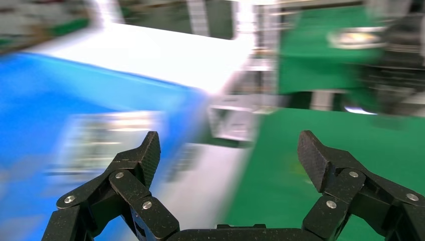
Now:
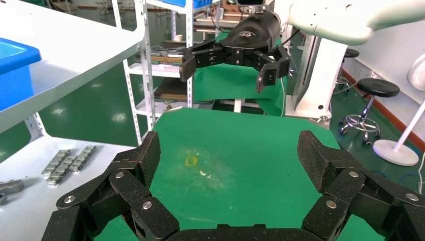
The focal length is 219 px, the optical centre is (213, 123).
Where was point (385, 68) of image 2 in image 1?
out of view
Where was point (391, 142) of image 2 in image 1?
out of view
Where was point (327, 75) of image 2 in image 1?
out of view
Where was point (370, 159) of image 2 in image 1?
out of view
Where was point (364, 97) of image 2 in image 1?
out of view
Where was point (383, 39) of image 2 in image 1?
out of view
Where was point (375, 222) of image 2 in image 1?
on the gripper
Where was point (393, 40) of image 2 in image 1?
out of view
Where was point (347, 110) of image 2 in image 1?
out of view
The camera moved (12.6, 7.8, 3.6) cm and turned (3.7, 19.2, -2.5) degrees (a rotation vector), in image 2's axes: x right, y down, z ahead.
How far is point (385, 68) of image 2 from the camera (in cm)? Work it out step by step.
In image 1: out of view, so can't triangulate
Depth ≈ 255.1 cm
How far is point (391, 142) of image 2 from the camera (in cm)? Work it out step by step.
In image 1: out of view, so can't triangulate
Depth ≈ 210.4 cm
